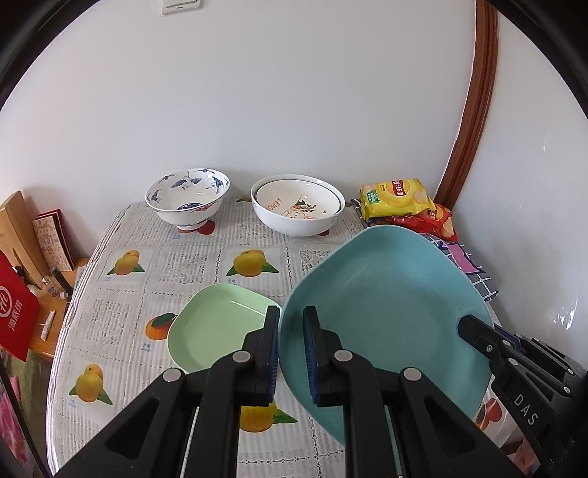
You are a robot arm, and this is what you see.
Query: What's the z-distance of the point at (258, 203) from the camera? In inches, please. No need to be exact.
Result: 18 inches.
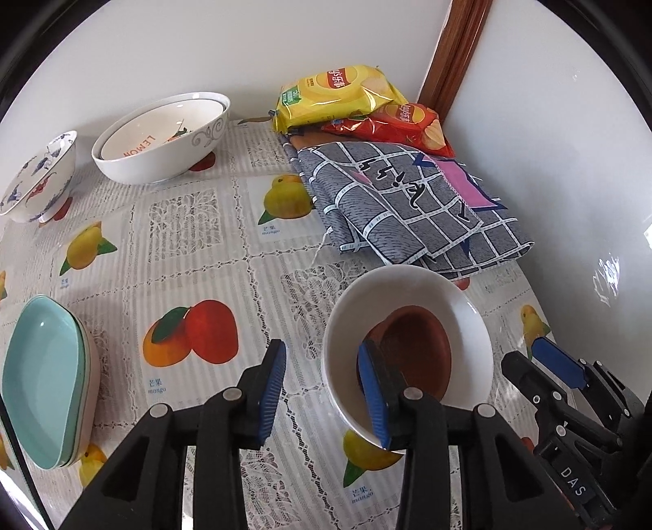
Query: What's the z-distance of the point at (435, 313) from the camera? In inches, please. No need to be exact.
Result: 7 inches.
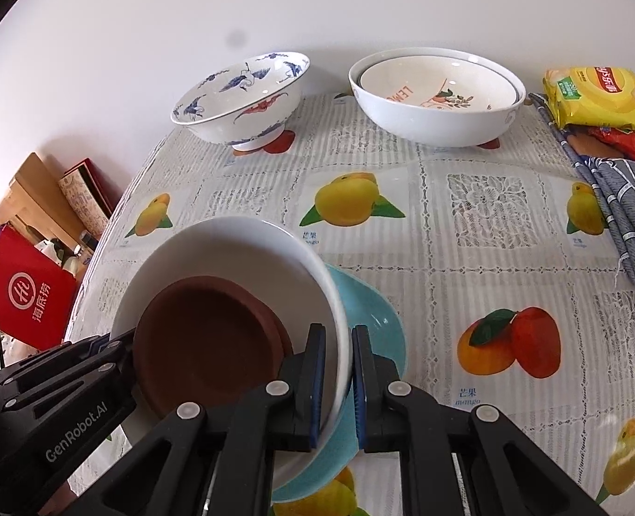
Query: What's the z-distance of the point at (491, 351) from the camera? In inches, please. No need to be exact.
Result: 6 inches.
